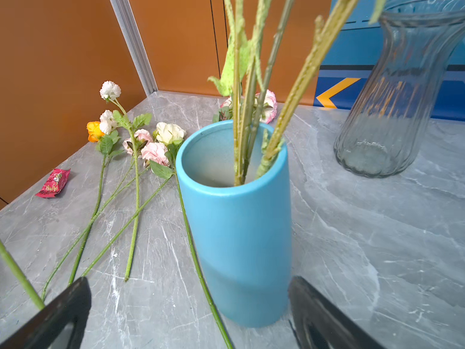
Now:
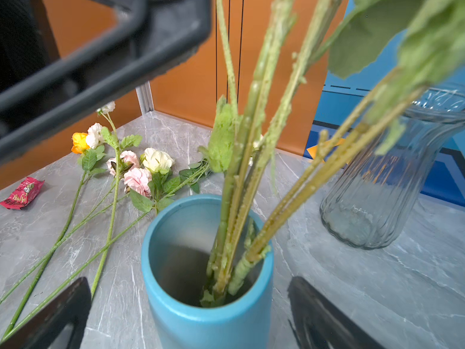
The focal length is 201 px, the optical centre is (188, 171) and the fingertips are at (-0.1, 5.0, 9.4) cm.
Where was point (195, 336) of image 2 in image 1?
[227, 213]
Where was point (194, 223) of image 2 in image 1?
[215, 153]
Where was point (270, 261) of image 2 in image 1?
[285, 151]
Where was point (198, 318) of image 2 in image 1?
[227, 194]
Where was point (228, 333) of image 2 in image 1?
[254, 207]
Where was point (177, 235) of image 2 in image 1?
[202, 165]
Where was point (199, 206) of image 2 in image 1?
[217, 134]
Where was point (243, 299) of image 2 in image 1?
[263, 177]
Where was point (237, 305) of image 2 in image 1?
[258, 181]
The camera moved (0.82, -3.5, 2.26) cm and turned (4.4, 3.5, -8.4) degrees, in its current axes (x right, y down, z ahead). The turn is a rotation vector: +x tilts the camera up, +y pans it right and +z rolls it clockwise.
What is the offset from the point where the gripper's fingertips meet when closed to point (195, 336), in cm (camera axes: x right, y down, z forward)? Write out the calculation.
Same point in image 1: (227, 213)
Lens distortion: small
Without the rotation = (227, 213) rotated by (-4.4, -3.5, 8.4) degrees = (207, 233)
Shift in y = 233 - 336 = -103 px
Pixels from centre = 233 - 171 = 62 px
Depth = (focal length * move down - pixels from centre * move ahead) / shift = (201 * (-3.5) - 62 * 2.26) / (-103) = (-703.5 - 140.12) / (-103) = -843.62 / (-103) = 8.2 cm
Right of the camera ≈ 0.3 cm
Down from the camera ≈ 6.3 cm
Offset = (right, down, depth) - fingertips = (0.3, 6.3, 8.2) - (-0.1, 5.0, 9.4) = (0.4, 1.3, -1.2) cm
Between the fingers? yes
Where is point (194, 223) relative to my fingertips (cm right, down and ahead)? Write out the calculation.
Same point in image 1: (215, 153)
Lens distortion: small
Without the rotation = (215, 153) rotated by (-4.4, -3.5, 8.4) degrees = (204, 172)
Shift in y = 172 - 223 = -51 px
Pixels from centre = 172 - 171 = 1 px
Depth = (focal length * move down - pixels from centre * move ahead) / shift = (201 * (-3.5) - 1 * 2.26) / (-51) = (-703.5 - 2.26) / (-51) = -705.76 / (-51) = 13.8 cm
Right of the camera ≈ 0.4 cm
Down from the camera ≈ 3.4 cm
Offset = (right, down, depth) - fingertips = (0.4, 3.4, 13.8) - (-0.1, 5.0, 9.4) = (0.5, -1.6, 4.4) cm
Between the fingers? no
